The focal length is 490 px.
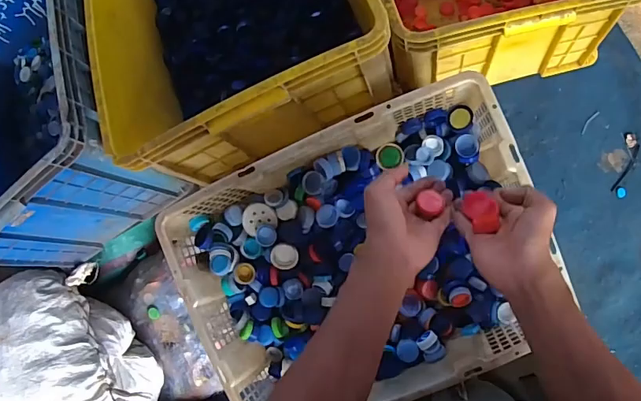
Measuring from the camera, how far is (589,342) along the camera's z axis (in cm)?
35.8

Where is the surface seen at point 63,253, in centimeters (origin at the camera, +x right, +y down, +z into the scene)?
(-54.1, 10.3, 90.2)

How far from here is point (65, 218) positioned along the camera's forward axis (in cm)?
77.9

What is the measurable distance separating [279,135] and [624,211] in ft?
3.580

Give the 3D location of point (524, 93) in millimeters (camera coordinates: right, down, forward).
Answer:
(594, -323, 1316)

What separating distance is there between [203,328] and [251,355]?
0.324 feet

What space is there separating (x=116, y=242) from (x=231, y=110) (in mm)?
919

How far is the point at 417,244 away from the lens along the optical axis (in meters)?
0.464

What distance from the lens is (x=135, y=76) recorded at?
30.21 inches

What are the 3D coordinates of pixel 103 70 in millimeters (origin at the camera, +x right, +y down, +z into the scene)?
(-344, -202, 685)

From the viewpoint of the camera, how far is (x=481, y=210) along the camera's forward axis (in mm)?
515

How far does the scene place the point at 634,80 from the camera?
4.168 feet

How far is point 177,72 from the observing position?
2.980 feet

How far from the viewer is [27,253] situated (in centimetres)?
81.0

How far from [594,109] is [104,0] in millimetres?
1331

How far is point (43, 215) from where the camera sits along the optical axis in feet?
2.365

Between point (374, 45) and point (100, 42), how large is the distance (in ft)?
1.472

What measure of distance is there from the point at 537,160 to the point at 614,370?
1.039 metres
